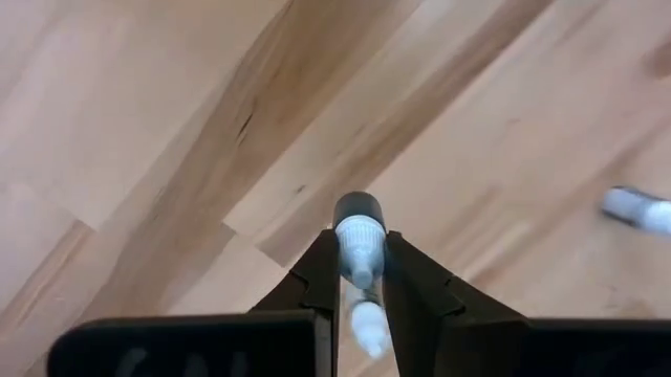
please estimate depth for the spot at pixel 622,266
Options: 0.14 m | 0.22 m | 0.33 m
0.22 m
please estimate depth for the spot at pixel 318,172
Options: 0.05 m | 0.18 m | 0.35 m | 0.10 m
0.18 m
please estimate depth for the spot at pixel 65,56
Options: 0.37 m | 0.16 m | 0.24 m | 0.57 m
0.16 m
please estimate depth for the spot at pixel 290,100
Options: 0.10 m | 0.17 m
0.17 m
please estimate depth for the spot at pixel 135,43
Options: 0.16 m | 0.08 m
0.16 m
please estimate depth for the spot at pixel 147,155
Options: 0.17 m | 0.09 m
0.17 m
